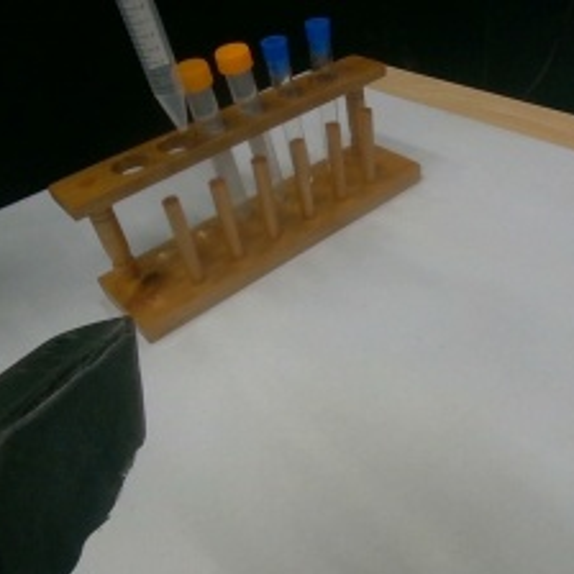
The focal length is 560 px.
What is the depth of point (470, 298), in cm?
33.8
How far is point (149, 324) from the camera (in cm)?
32.7
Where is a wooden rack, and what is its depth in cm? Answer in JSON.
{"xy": [170, 283], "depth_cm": 35.2}
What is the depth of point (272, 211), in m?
0.364
